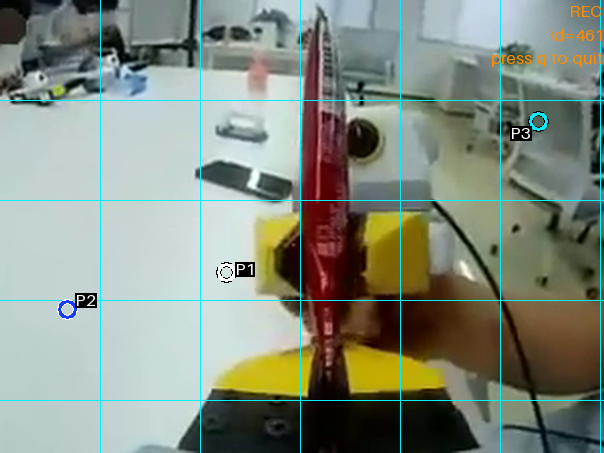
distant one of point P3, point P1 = point P3
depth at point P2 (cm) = 37
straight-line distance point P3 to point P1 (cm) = 180
